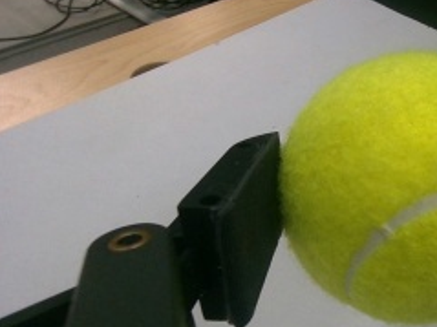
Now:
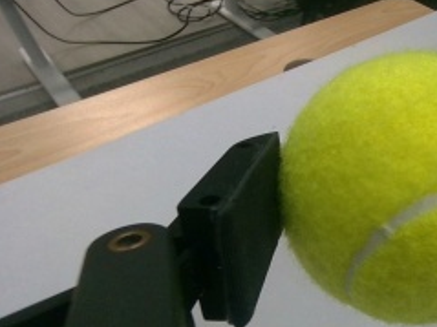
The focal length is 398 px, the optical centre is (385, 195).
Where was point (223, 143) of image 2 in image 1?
[24, 185]
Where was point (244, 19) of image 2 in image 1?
[139, 8]
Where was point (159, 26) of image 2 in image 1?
[33, 19]
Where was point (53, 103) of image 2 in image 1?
out of view
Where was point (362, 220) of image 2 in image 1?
moved
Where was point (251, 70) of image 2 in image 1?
[88, 78]
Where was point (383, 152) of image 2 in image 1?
moved
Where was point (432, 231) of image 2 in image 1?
moved
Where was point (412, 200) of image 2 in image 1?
moved
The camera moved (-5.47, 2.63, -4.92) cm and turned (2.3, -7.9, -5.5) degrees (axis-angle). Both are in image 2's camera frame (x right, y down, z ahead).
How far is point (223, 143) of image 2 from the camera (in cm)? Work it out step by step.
Same point in image 1: (24, 185)
Lens distortion: too large to triangulate
Depth by eye ~ 31.7 cm
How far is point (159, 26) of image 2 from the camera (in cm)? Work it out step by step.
Same point in image 1: (33, 19)
Lens distortion: small
With the camera's turn undone = (33, 19) rotated by (-2.3, 7.9, 5.5) degrees = (140, 27)
Disparity in x = 140 - 159 = -19 px
Pixels from centre = 140 - 385 = -245 px
Depth = (focal length * move right - pixels from centre * move ahead) / disparity = (398 * (-5.47) - (-245) * (-4.92)) / (-19) = (-2177.06 - 1205.4) / (-19) = -3382.46 / (-19) = 178.0 cm
